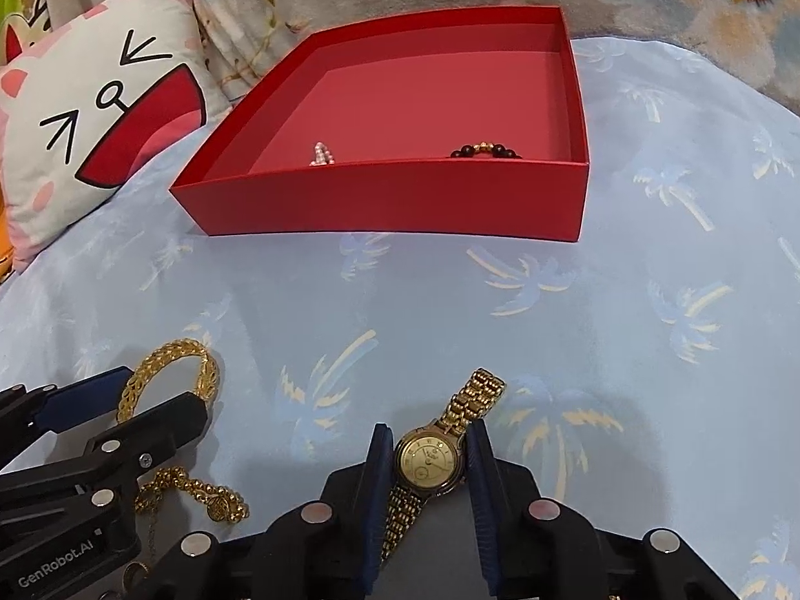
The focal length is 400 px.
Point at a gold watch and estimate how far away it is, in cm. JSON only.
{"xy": [429, 453], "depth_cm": 11.7}
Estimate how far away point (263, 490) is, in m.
0.125
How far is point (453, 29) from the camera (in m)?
0.284
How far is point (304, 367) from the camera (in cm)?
15.8
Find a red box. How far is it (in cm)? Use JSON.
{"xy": [396, 92], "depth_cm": 28.5}
